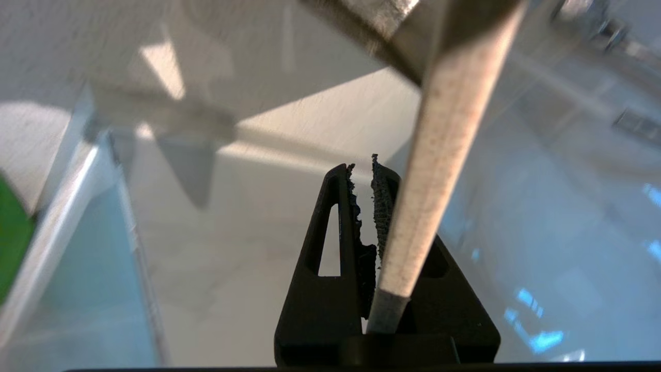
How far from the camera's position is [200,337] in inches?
8.93

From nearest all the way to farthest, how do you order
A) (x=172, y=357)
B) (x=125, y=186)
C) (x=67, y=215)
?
(x=172, y=357) → (x=125, y=186) → (x=67, y=215)

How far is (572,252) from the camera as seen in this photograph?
2.021ft

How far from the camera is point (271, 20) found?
325 mm

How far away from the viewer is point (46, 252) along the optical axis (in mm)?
366

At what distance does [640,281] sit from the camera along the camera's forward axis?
533 mm

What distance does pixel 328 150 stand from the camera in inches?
21.33

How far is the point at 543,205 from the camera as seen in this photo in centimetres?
65.5

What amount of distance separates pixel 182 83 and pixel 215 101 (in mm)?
41

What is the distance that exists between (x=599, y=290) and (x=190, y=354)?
680mm

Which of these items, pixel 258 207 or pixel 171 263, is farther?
pixel 258 207

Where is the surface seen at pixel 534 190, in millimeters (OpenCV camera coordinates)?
(417, 3, 666)

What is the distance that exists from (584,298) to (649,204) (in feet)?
0.636

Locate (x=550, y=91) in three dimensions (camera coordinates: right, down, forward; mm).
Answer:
(444, -195, 654)

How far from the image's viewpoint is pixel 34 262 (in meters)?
0.376

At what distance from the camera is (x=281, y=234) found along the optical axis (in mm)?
343

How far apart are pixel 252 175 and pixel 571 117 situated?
24.64 inches

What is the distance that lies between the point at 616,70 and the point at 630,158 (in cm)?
16.3

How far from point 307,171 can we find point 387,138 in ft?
0.709

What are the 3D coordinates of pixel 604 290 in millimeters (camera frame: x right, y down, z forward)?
(483, 176, 572)

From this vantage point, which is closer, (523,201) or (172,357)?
(172,357)

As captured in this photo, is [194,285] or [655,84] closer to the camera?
[194,285]

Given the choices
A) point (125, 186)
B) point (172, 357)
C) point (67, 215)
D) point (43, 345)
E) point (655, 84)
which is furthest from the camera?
point (655, 84)
